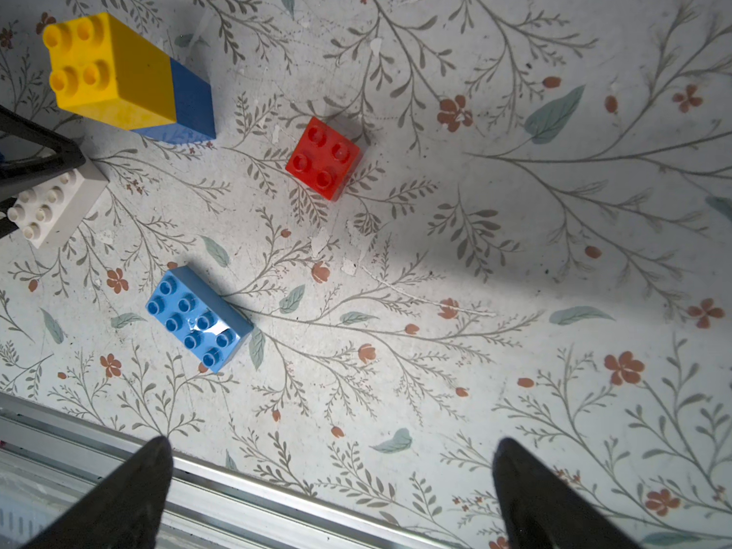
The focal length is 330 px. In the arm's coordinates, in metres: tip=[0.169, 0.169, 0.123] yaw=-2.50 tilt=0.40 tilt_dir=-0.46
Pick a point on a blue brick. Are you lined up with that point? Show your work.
Blue brick: pixel (186, 306)
Spot straight below the gripper: (373, 334)
Offset right in the picture ≈ -0.117 m
Offset up in the picture ≈ 0.016 m
Picture right, in the arm's axes = (cos(yaw), sin(yaw)) = (cos(-2.50), sin(-2.50)) = (-0.801, -0.598)
Picture up, in the arm's axes = (-sin(yaw), cos(yaw)) = (0.598, -0.801)
Move = offset right × picture right + offset up × picture up = -0.117 × (-0.801, -0.598) + 0.016 × (0.598, -0.801) = (0.103, 0.057) m
Target = tip + move = (0.169, 0.169) + (0.103, 0.057) = (0.272, 0.226) m
Length of the move = √(0.103² + 0.057²) = 0.118 m
Lined up (within 0.02 m)? 0.118 ≥ 0.02, so no
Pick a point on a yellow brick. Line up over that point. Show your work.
Yellow brick: pixel (112, 72)
Spot straight below the gripper: (373, 334)
Offset right in the picture ≈ -0.104 m
Offset up in the picture ≈ 0.121 m
Picture right, in the arm's axes = (cos(yaw), sin(yaw)) = (cos(-2.50), sin(-2.50)) = (-0.801, -0.598)
Picture up, in the arm's axes = (-sin(yaw), cos(yaw)) = (0.598, -0.801)
Move = offset right × picture right + offset up × picture up = -0.104 × (-0.801, -0.598) + 0.121 × (0.598, -0.801) = (0.156, -0.035) m
Target = tip + move = (0.169, 0.169) + (0.156, -0.035) = (0.325, 0.134) m
Length of the move = √(0.156² + (-0.035)²) = 0.160 m
Lined up to begin with (within 0.02 m)? 0.160 ≥ 0.02, so no
